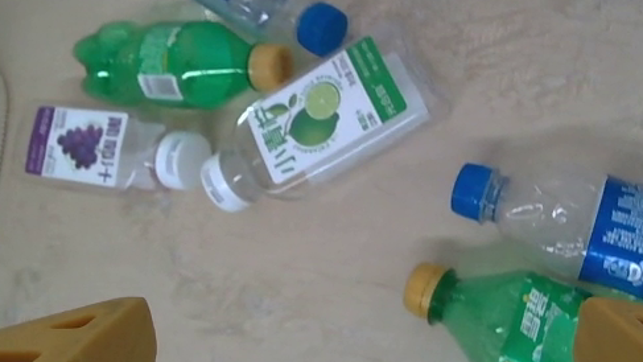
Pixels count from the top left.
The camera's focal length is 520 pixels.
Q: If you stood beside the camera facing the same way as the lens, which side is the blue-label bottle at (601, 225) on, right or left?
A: right
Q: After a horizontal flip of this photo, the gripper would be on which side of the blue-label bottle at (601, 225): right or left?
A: right
